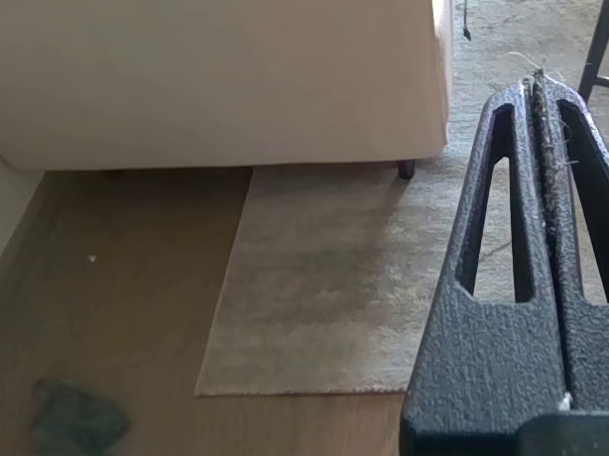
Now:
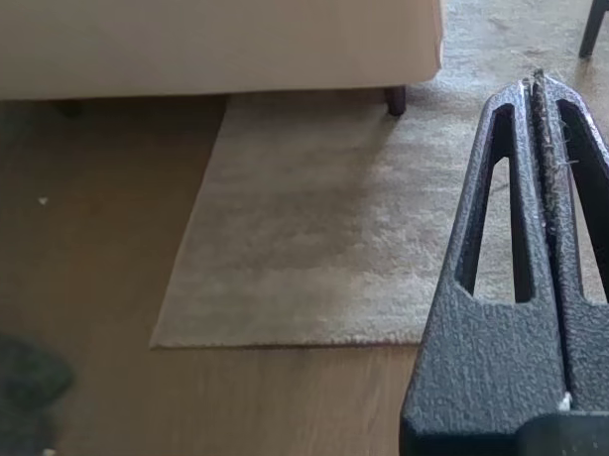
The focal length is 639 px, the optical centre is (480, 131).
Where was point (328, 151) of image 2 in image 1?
[346, 212]
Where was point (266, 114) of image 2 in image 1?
[289, 176]
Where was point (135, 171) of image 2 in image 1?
[173, 231]
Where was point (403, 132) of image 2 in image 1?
[412, 195]
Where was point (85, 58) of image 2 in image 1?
[135, 139]
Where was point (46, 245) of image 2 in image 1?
[97, 300]
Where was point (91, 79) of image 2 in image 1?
[138, 155]
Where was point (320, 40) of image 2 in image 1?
[342, 125]
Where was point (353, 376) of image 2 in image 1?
[372, 422]
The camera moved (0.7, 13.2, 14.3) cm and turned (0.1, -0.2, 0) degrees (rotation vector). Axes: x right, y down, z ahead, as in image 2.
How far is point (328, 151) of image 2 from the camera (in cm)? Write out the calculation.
In image 1: (346, 212)
Lens distortion: small
Without the rotation = (346, 212) rotated by (-0.1, 0.2, 0) degrees = (348, 213)
Disparity in y = 213 - 151 = 62 px
Pixels from centre = 213 - 131 = 82 px
Depth = (focal length * move down - pixels from centre * move ahead) / disparity = (639 * 13.2 - 82 * 14.3) / 62 = (8434.8 - 1172.6) / 62 = 7262.2 / 62 = 117.1 cm
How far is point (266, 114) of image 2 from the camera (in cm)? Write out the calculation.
In image 1: (289, 176)
Lens distortion: small
Without the rotation = (289, 176) rotated by (-0.1, 0.2, 0) degrees = (291, 177)
Disparity in y = 177 - 114 = 63 px
Pixels from centre = 177 - 131 = 46 px
Depth = (focal length * move down - pixels from centre * move ahead) / disparity = (639 * 13.2 - 46 * 14.3) / 63 = (8434.8 - 657.8) / 63 = 7777 / 63 = 123.4 cm
